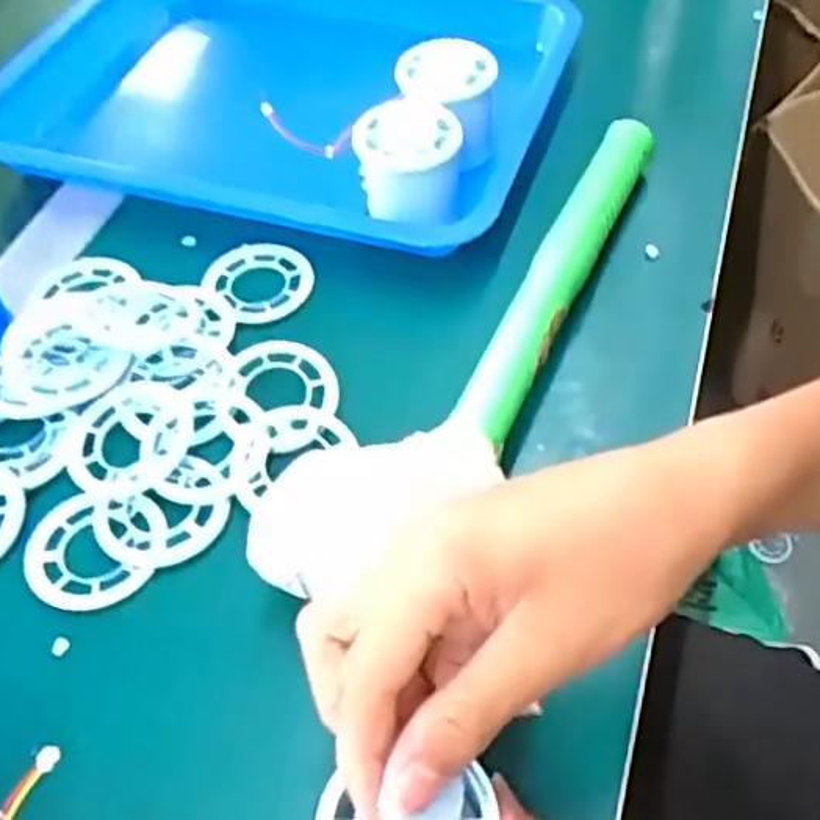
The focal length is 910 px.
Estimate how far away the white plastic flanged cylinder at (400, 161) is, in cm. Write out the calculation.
Edge pixels: (407, 98), (407, 223)
Real size ≈ 6.9 cm
Size in the image = 223 − 98 = 125 px
Depth = focal length × real size / size in the image = 910 × 6.9 / 125 = 50.2 cm
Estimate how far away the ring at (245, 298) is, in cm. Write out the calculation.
Edge pixels: (199, 283), (315, 283)
Real size ≈ 6.2 cm
Size in the image = 315 − 199 = 116 px
Depth = focal length × real size / size in the image = 910 × 6.2 / 116 = 48.6 cm
